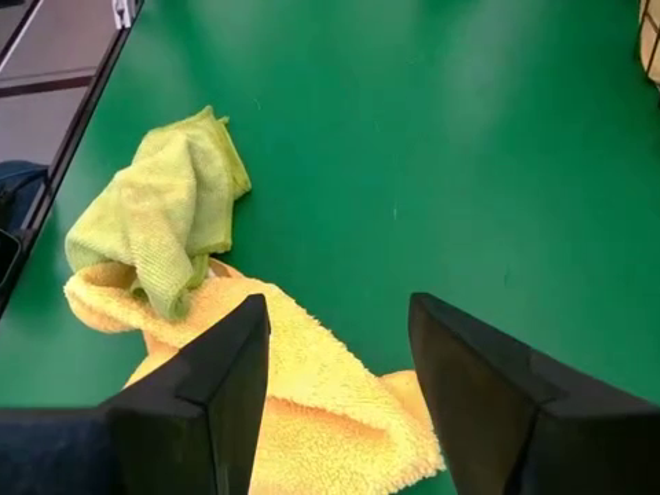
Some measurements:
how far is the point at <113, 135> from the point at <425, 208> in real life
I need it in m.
0.306 metres
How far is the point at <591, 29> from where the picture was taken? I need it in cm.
37.3 centimetres
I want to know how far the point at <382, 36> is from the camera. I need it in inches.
16.7 inches
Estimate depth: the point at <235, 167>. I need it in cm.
35.5 centimetres
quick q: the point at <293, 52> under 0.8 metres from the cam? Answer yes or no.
yes
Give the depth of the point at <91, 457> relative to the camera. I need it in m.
0.034 metres
